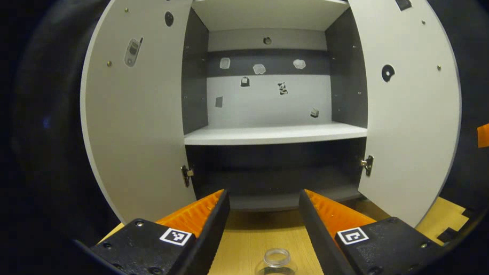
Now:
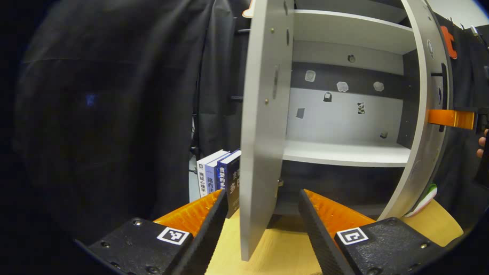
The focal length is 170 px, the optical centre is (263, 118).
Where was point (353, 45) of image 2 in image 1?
[268, 28]
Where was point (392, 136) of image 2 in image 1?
[324, 114]
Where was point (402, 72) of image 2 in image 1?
[325, 48]
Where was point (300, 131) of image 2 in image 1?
[221, 120]
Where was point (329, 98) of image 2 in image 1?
[246, 83]
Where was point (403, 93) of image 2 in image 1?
[329, 68]
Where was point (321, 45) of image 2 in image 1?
[235, 32]
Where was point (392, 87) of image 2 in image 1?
[315, 64]
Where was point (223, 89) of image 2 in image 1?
hidden
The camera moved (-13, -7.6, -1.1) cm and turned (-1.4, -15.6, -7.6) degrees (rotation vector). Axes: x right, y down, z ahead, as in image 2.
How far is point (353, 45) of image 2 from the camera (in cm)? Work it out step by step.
Same point in image 1: (268, 28)
Lens distortion: too large to triangulate
Depth ≈ 58.0 cm
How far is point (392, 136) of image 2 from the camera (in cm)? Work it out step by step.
Same point in image 1: (324, 114)
Lens distortion: too large to triangulate
Depth ≈ 58.1 cm
